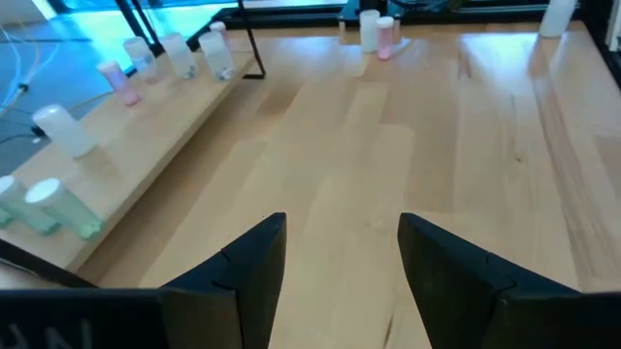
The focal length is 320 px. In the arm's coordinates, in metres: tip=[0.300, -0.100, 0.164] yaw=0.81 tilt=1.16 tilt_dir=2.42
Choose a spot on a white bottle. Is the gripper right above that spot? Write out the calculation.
White bottle: at (52, 117)
Where the gripper would land: below the picture
Error right in the picture ≈ -0.322 m
Error up in the picture ≈ 0.242 m
Picture right, in the arm's axes = (cos(yaw), sin(yaw)) = (cos(0.81), sin(0.81)) = (0.689, 0.724)
Picture up, in the arm's axes = (-sin(yaw), cos(yaw)) = (-0.724, 0.689)
Move = error right × picture right + error up × picture up = -0.322 × (0.689, 0.724) + 0.242 × (-0.724, 0.689) = (-0.397, -0.066) m
Goal = tip + move = (0.300, -0.100) + (-0.397, -0.066) = (-0.097, -0.166) m
Distance to move = √((-0.397)² + (-0.066)²) = 0.402 m
Lined up (within 0.02 m)? 0.402 ≥ 0.02, so no
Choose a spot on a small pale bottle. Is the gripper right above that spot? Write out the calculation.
Small pale bottle: at (50, 197)
Where the gripper would land: below the picture
Error right in the picture ≈ -0.236 m
Error up in the picture ≈ 0.108 m
Picture right, in the arm's axes = (cos(yaw), sin(yaw)) = (cos(0.81), sin(0.81)) = (0.689, 0.724)
Picture up, in the arm's axes = (-sin(yaw), cos(yaw)) = (-0.724, 0.689)
Move = error right × picture right + error up × picture up = -0.236 × (0.689, 0.724) + 0.108 × (-0.724, 0.689) = (-0.241, -0.096) m
Goal = tip + move = (0.300, -0.100) + (-0.241, -0.096) = (0.059, -0.196) m
Distance to move = √((-0.241)² + (-0.096)²) = 0.259 m
Lined up (within 0.02 m)? 0.259 ≥ 0.02, so no
